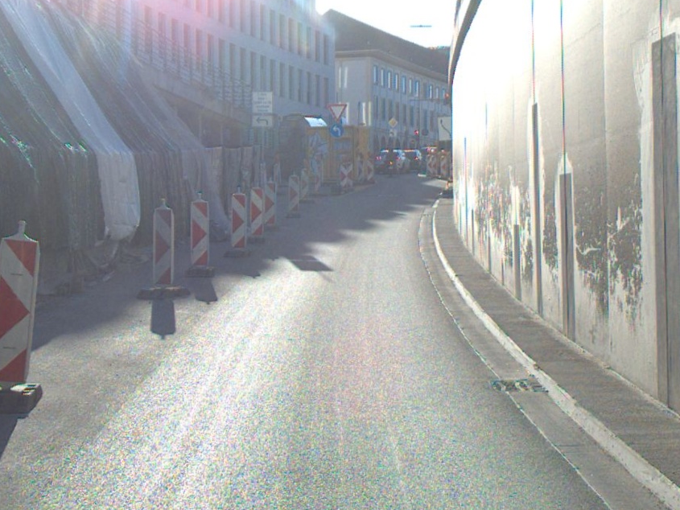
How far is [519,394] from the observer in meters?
10.4

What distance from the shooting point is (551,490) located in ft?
23.2

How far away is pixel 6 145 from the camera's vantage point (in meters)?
15.0

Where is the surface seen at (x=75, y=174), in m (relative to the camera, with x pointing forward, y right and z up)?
(18.69, -3.83, 1.12)

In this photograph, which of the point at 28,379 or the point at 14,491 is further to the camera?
the point at 28,379

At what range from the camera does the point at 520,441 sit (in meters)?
8.51

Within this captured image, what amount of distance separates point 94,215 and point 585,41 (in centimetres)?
1006

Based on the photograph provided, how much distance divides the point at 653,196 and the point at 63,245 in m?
9.88

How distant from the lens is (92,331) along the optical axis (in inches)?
559

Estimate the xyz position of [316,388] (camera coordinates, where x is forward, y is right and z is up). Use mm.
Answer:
(10535, -189, -1023)

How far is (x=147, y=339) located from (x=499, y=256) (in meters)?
7.77

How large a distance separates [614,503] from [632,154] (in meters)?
3.90

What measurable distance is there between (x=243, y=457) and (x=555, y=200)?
695 cm

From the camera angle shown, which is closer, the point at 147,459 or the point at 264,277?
the point at 147,459

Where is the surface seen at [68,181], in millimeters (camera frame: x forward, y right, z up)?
(17467, -3677, 948)

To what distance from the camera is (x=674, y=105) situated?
8.88 metres

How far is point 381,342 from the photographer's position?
1352 centimetres

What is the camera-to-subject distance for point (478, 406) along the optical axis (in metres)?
9.78

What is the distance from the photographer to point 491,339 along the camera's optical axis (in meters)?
13.9

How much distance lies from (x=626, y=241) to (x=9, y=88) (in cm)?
976

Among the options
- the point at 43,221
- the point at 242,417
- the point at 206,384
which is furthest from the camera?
the point at 43,221

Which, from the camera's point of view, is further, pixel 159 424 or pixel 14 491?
pixel 159 424

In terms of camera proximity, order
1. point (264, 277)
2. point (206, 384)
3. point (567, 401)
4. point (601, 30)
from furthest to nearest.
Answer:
point (264, 277), point (601, 30), point (206, 384), point (567, 401)
